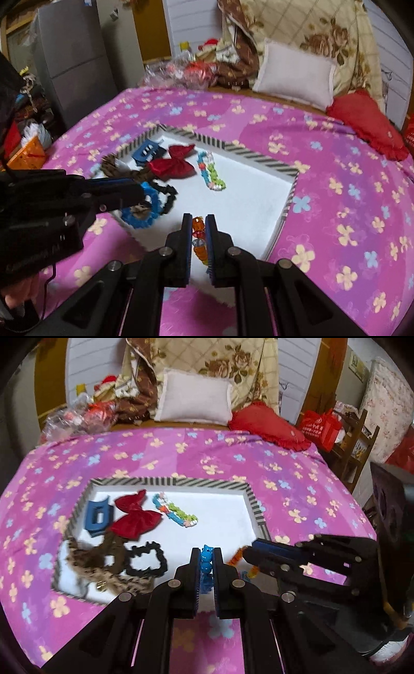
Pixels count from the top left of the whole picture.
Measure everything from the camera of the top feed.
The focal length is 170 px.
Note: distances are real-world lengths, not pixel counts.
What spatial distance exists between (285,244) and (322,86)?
75.9 cm

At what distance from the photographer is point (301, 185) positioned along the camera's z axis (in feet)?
0.868

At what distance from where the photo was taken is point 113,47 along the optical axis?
45.57 inches

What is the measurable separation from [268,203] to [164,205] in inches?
6.38

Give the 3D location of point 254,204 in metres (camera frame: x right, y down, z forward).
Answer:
(0.074, 0.055, 0.243)

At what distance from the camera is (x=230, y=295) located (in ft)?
0.493

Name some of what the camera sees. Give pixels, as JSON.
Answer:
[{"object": "orange bead bracelet", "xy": [198, 236]}]

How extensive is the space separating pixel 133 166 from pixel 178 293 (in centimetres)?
26.4

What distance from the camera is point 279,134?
0.375m

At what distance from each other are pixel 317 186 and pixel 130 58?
171.8cm

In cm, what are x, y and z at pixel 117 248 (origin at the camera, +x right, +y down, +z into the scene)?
(-13.2, 11.9, 19.9)

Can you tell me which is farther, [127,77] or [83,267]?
[127,77]

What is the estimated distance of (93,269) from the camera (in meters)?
0.169

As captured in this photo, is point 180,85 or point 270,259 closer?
point 270,259

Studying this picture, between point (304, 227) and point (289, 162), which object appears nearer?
point (304, 227)

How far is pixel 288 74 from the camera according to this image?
62.9 cm

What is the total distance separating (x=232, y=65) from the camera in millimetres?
715

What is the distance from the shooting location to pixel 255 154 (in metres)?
0.281
